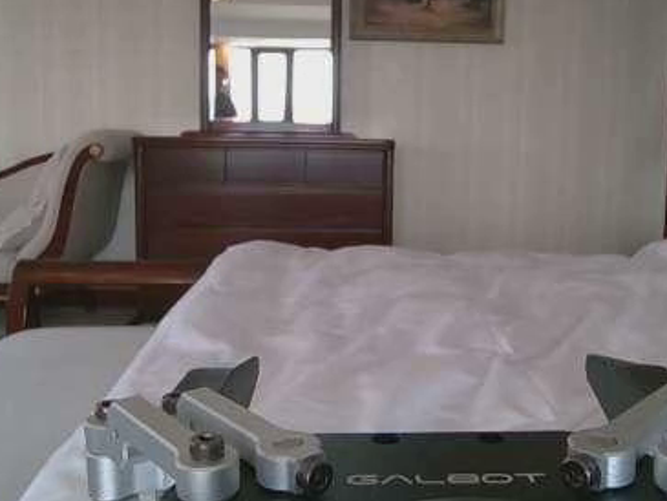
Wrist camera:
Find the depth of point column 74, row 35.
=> Close to 357.4 centimeters.
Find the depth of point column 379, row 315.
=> Close to 115.2 centimeters.
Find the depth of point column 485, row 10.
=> Close to 361.7 centimeters.
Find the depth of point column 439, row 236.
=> Close to 380.2 centimeters.
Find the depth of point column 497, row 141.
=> Close to 373.6 centimeters.
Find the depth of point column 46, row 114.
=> Close to 362.9 centimeters.
